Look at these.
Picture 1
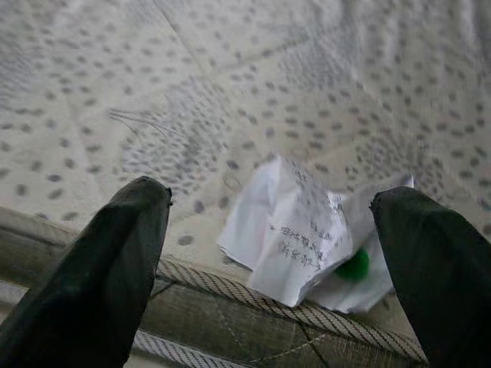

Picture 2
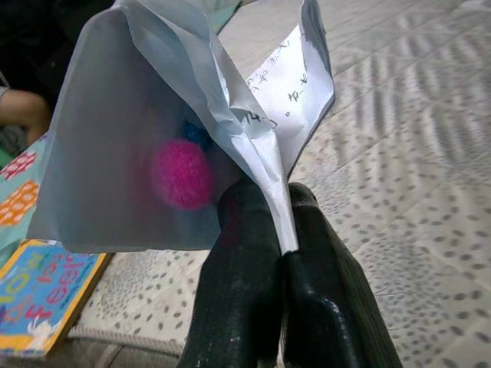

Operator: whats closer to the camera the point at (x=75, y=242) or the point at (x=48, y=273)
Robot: the point at (x=75, y=242)
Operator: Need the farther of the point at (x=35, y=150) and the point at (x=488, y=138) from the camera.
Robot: the point at (x=35, y=150)
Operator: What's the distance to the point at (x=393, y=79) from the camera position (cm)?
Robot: 48.3 centimeters
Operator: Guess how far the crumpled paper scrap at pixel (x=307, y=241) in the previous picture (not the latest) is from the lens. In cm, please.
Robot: 15.3 centimeters
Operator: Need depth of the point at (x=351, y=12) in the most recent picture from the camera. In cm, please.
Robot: 76.8 centimeters
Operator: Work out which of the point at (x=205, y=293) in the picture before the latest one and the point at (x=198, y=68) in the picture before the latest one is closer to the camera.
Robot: the point at (x=205, y=293) in the picture before the latest one
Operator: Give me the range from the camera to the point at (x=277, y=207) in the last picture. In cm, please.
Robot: 6.7 centimeters
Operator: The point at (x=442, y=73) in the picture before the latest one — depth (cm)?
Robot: 24.3 centimeters
